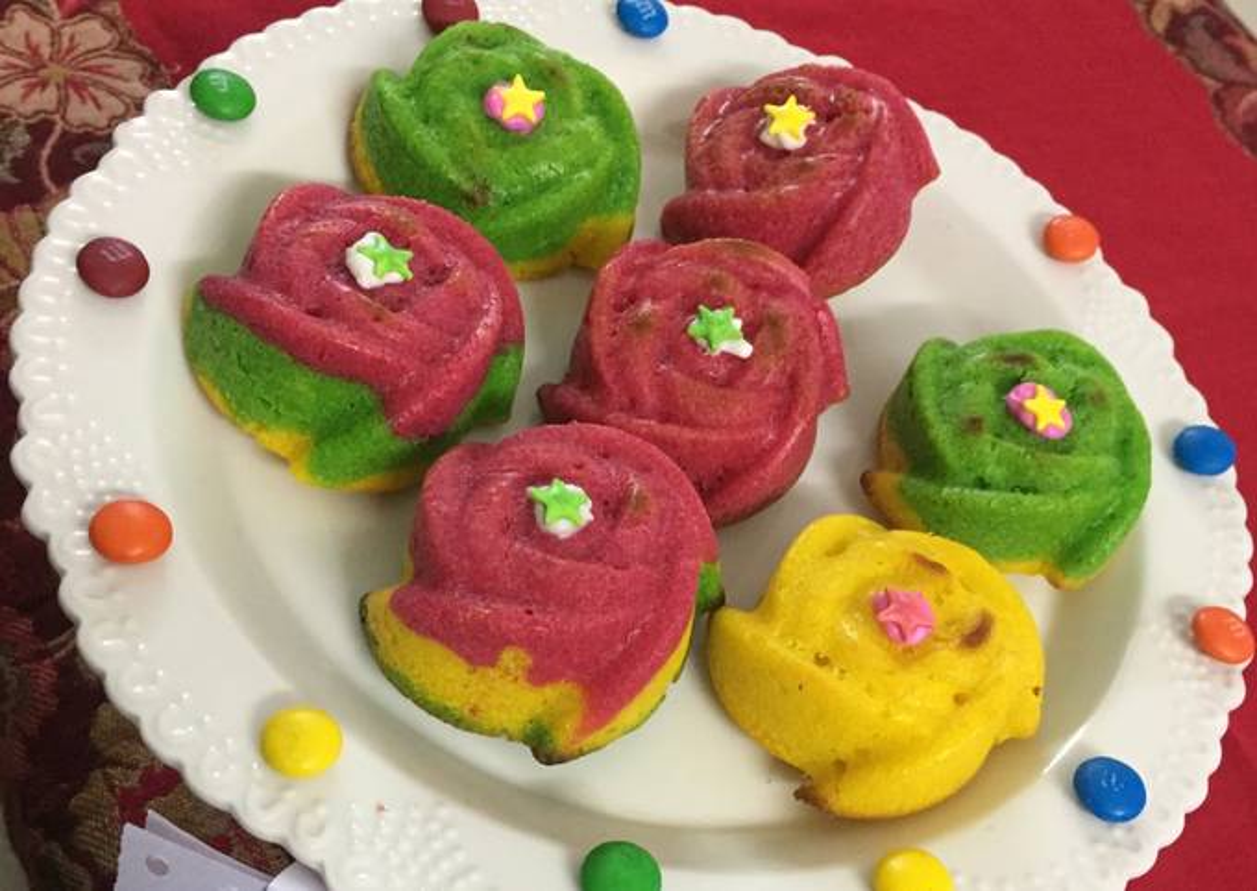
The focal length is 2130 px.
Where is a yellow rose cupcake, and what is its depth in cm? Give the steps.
Pixel: (878, 668)
Edges: (708, 657), (1041, 679)
Apparent size = sqrt((1041 - 708)^2 + (679 - 657)^2) = 334 px
Physical size ≈ 5.6 cm
Distance from the camera = focal length * physical size / apparent size = 2130 * 5.6 / 334 = 35.7 cm
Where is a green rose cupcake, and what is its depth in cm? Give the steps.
Pixel: (505, 145)
Edges: (372, 82), (634, 207)
Apparent size = sqrt((634 - 372)^2 + (207 - 82)^2) = 290 px
Physical size ≈ 5.4 cm
Distance from the camera = focal length * physical size / apparent size = 2130 * 5.4 / 290 = 39.7 cm
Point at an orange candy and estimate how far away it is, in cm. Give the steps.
Pixel: (130, 531)
Edges: (87, 529), (172, 533)
Apparent size = sqrt((172 - 87)^2 + (533 - 529)^2) = 85 px
Physical size ≈ 1.3 cm
Distance from the camera = focal length * physical size / apparent size = 2130 * 1.3 / 85 = 32.6 cm
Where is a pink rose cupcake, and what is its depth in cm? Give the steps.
Pixel: (708, 365)
Edges: (594, 294), (816, 431)
Apparent size = sqrt((816 - 594)^2 + (431 - 294)^2) = 261 px
Physical size ≈ 4.6 cm
Distance from the camera = focal length * physical size / apparent size = 2130 * 4.6 / 261 = 37.5 cm
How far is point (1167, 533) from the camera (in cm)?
39.9
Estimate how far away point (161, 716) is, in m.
0.328
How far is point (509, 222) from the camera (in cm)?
39.0
